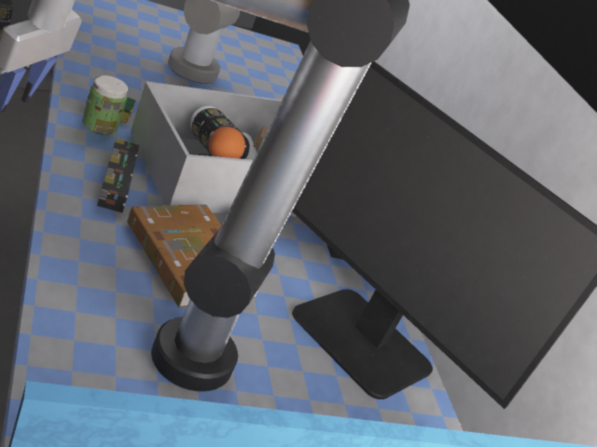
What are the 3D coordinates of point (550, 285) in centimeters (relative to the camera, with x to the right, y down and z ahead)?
(34.6, 8.5, 109.2)

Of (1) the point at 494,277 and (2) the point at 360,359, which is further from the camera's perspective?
(2) the point at 360,359

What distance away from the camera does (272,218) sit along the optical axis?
3.235ft

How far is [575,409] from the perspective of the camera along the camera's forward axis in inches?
51.94

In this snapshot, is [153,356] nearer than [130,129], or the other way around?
[153,356]

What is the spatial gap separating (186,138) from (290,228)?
319mm

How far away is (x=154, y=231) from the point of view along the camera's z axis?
132.8 cm

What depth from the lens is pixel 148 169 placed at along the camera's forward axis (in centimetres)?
153.5

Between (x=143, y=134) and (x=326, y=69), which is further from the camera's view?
(x=143, y=134)

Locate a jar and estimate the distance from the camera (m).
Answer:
[104, 105], 1.534 m

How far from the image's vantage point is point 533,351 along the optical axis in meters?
1.127

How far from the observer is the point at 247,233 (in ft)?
3.272

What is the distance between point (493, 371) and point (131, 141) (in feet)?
2.775

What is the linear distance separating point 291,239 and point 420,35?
0.852 m

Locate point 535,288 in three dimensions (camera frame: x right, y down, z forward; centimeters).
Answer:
(33.0, 9.0, 110.8)

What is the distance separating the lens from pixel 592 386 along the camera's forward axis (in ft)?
4.239

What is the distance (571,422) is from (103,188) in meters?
0.881

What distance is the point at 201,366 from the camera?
3.650ft
